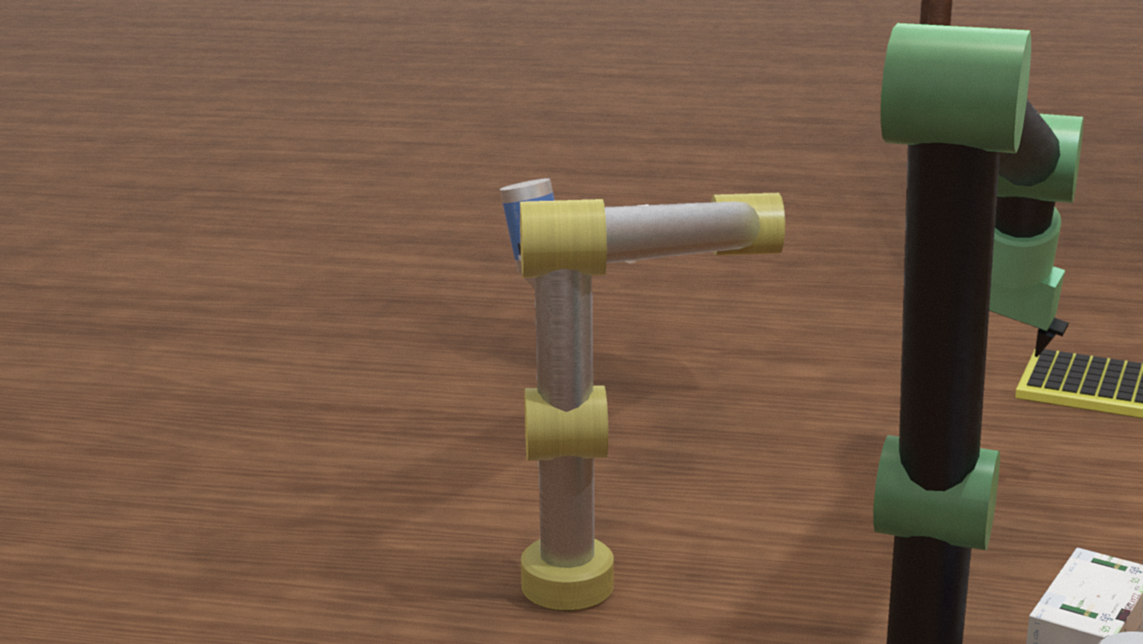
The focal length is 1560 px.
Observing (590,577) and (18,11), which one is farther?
(18,11)

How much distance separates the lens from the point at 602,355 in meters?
1.874

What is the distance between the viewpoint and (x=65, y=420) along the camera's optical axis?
1714 millimetres

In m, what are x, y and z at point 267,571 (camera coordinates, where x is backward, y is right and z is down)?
(-1.406, -0.273, 0.224)

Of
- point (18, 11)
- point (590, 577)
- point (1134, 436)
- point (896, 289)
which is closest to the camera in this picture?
point (590, 577)

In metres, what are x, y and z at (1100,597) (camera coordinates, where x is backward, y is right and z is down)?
(-1.212, 0.410, 0.213)

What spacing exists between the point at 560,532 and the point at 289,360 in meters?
0.646

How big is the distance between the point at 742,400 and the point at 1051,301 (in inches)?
16.83

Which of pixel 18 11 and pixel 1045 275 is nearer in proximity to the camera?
pixel 1045 275

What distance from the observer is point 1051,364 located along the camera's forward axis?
179.9 centimetres

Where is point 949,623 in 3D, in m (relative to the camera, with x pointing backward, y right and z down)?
(-1.129, 0.273, 0.217)

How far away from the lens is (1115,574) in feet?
4.080

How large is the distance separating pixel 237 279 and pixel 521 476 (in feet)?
2.376

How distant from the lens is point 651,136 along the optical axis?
2.846 m

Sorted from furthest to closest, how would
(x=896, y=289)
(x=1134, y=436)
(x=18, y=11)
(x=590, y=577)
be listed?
1. (x=18, y=11)
2. (x=896, y=289)
3. (x=1134, y=436)
4. (x=590, y=577)

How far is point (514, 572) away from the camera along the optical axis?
1.401 metres

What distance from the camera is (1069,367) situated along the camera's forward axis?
1.790 m

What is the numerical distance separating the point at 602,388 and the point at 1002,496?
467 millimetres

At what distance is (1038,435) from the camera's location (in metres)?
1.655

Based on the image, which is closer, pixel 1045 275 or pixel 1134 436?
pixel 1045 275

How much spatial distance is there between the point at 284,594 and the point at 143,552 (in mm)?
162

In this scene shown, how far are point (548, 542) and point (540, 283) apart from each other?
0.231 metres

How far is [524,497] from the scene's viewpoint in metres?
1.535
